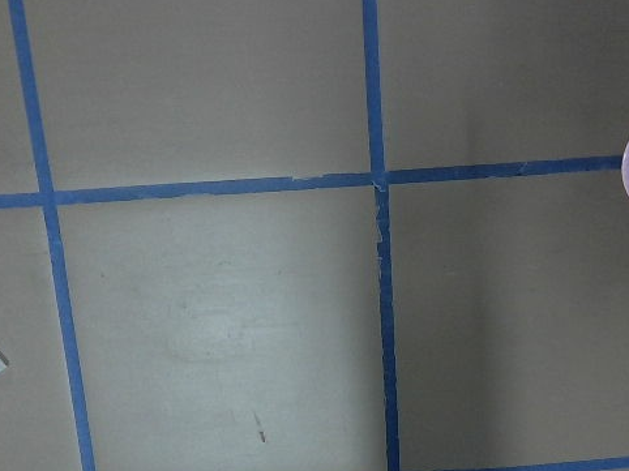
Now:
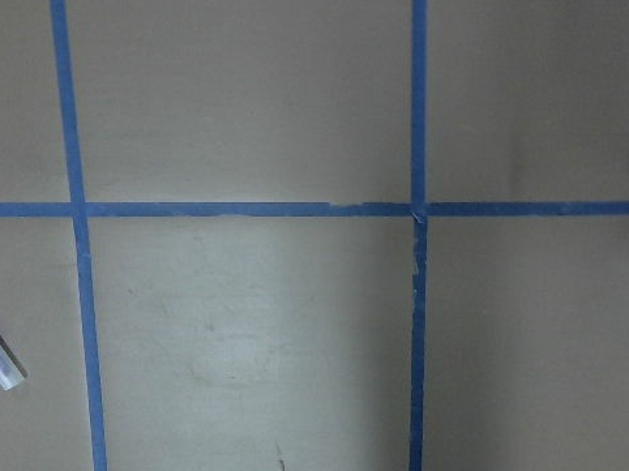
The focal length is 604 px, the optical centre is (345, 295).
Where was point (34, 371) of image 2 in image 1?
[15, 358]
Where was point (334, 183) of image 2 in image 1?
[294, 156]
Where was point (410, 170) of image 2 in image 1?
[367, 139]
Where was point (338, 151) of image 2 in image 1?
[296, 125]
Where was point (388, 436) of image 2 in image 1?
[364, 402]
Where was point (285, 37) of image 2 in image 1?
[235, 15]
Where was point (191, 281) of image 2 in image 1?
[161, 261]
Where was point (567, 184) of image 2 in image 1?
[522, 144]
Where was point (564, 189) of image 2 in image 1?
[519, 149]
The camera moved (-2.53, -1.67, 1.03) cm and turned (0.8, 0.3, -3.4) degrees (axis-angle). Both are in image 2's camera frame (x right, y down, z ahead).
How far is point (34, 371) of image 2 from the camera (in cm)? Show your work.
In image 1: (15, 358)
Lens distortion: small
Without the rotation = (15, 358) rotated by (-0.8, -0.3, 3.4) degrees = (7, 347)
Shift in x = 7 - 34 = -27 px
Pixels from centre = 7 - 345 = -338 px
Depth = (focal length × move right - pixels from centre × move ahead) / shift = (604 × (-2.53) - (-338) × 1.03) / (-27) = (-1528.12 - (-348.14)) / (-27) = -1179.98 / (-27) = 43.7 cm
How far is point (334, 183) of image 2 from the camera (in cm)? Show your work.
In image 1: (294, 156)
Lens distortion: small
Without the rotation = (294, 156) rotated by (-0.8, -0.3, 3.4) degrees = (299, 162)
Shift in x = 299 - 334 = -35 px
Pixels from centre = 299 - 345 = -46 px
Depth = (focal length × move right - pixels from centre × move ahead) / shift = (604 × (-2.53) - (-46) × 1.03) / (-35) = (-1528.12 - (-47.38)) / (-35) = -1480.74 / (-35) = 42.3 cm
